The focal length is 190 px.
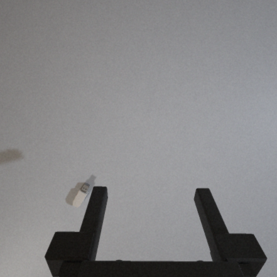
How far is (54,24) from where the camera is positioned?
0.837ft

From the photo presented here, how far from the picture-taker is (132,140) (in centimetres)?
27.8

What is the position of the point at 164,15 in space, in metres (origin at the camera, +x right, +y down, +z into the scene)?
(0.035, -0.166, 0.249)

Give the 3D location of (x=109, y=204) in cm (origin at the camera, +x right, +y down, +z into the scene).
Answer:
(-4.7, 10.6, 29.6)

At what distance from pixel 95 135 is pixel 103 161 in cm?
4.1

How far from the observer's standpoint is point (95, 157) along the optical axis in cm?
28.4

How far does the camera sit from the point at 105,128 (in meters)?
0.28

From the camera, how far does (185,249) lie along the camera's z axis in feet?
1.00

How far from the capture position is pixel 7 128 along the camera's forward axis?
0.28 m

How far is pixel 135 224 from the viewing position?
30.0cm

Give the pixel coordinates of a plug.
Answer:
[81,195]

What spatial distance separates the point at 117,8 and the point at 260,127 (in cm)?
26.3

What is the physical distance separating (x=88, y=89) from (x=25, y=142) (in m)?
0.12

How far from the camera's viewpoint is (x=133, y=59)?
10.22 inches

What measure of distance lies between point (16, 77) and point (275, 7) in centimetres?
36.8
